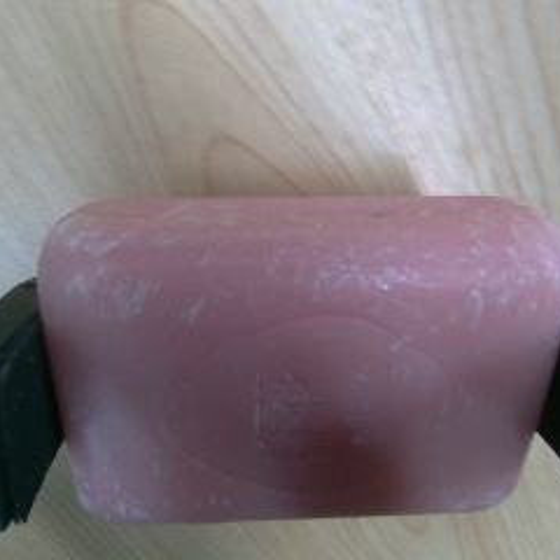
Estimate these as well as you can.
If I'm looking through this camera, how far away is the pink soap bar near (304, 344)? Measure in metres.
0.066 metres.

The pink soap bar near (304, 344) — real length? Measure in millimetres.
69 millimetres.

